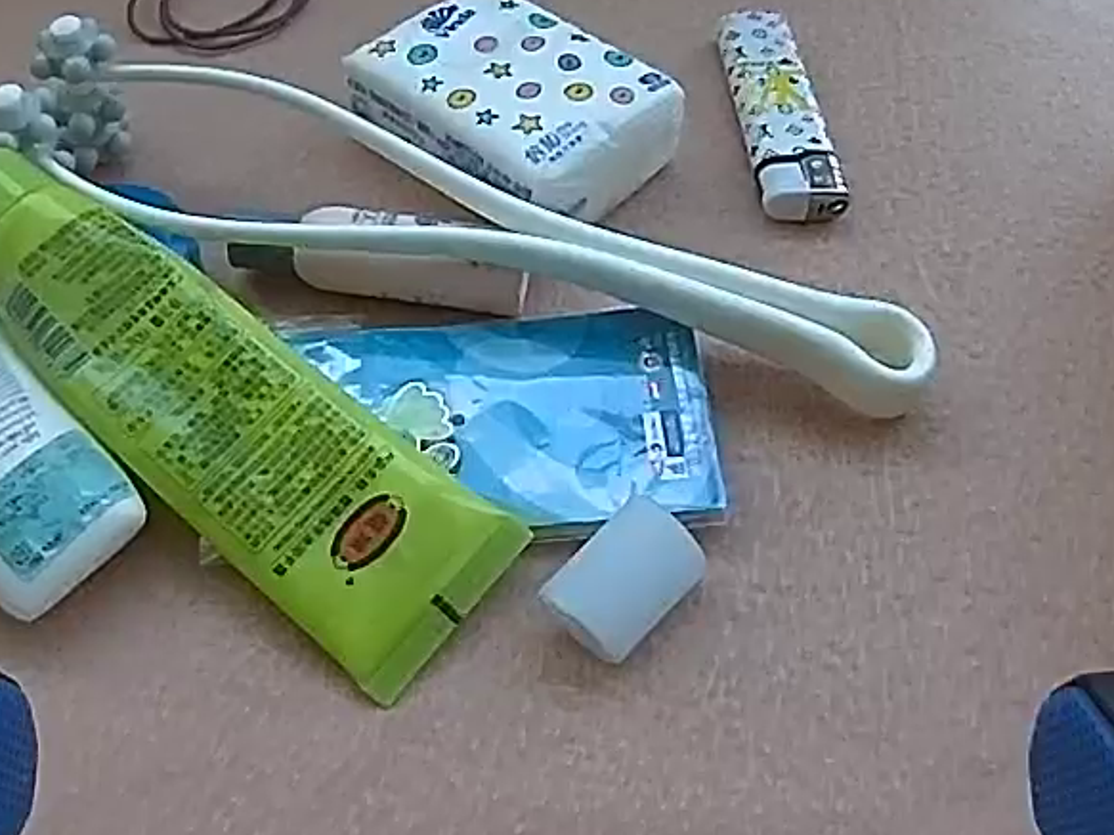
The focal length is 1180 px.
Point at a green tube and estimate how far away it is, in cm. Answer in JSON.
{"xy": [218, 406], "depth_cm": 24.0}
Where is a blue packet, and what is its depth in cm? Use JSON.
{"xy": [543, 415], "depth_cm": 25.4}
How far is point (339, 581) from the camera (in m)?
0.223
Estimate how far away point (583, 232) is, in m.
0.265
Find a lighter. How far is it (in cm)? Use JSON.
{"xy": [782, 119], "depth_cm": 31.4}
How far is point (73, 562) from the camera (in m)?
0.220
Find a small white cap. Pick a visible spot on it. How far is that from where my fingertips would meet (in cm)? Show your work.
Where the fingertips would meet: pixel (536, 660), depth ≈ 12.9 cm
Small white cap: pixel (620, 578), depth ≈ 22.2 cm
Forward = object depth - fingertip depth = 22.2 - 12.9 = 9.3 cm
Right of the fingertips ≈ 1.7 cm
Down from the fingertips ≈ 1.0 cm
Distance = sqrt(forward^2 + right^2 + down^2) = sqrt(9.3^2 + 1.7^2 + 1.0^2) = 9.5 cm
